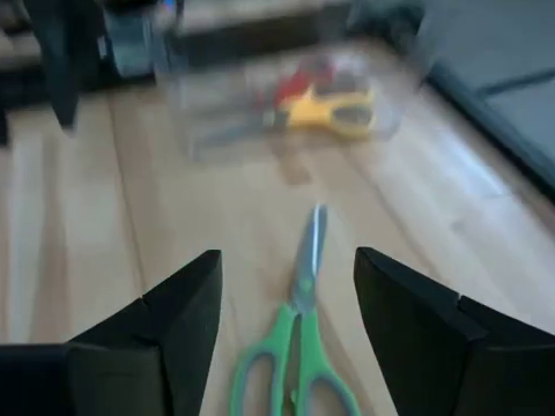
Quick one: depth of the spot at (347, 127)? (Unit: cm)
38 centimeters.
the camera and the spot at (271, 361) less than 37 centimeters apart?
Yep.
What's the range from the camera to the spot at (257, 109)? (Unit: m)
0.36 meters.
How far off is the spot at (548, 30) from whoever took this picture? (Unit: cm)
209 centimeters.
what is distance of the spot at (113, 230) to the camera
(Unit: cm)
31 centimeters.
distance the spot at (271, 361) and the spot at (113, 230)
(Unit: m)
0.17 meters.
